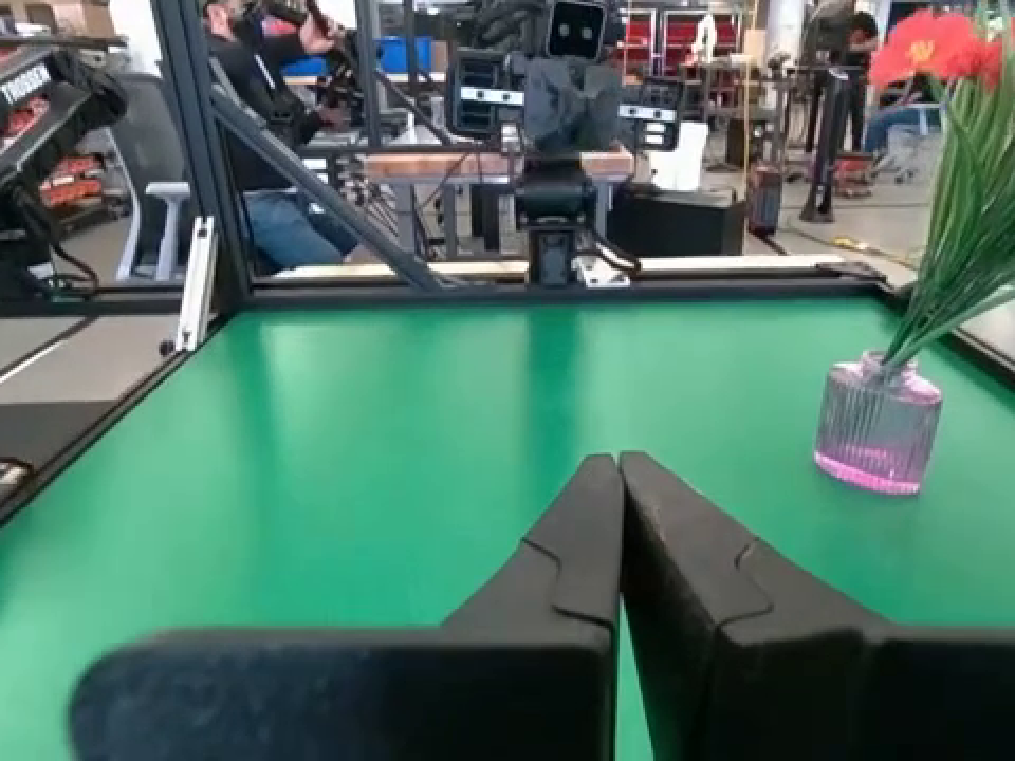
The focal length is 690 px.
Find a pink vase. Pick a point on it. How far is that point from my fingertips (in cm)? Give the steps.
Where the fingertips would meet: at (604, 491), depth ≈ 10.9 cm
Pink vase: at (882, 402), depth ≈ 41.2 cm
Forward = object depth − fingertip depth = 41.2 − 10.9 = 30.3 cm
Right of the fingertips ≈ 19.7 cm
Down from the fingertips ≈ -0.2 cm
Straight-line distance = √(forward² + right² + down²) = √(30.3² + 19.7² + (-0.2)²) = 36.1 cm
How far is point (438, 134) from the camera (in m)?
2.069
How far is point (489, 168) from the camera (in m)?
1.945
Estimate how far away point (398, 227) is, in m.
2.080
